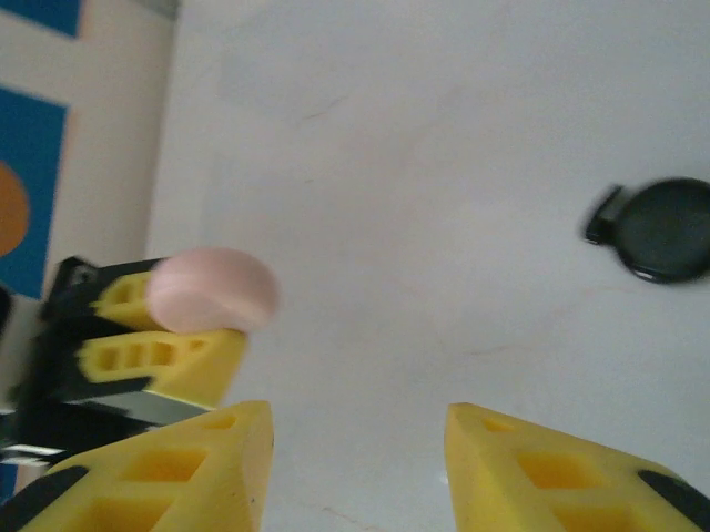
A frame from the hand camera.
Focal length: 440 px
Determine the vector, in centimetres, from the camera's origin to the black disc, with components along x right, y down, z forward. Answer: (14.0, -1.6, 19.2)
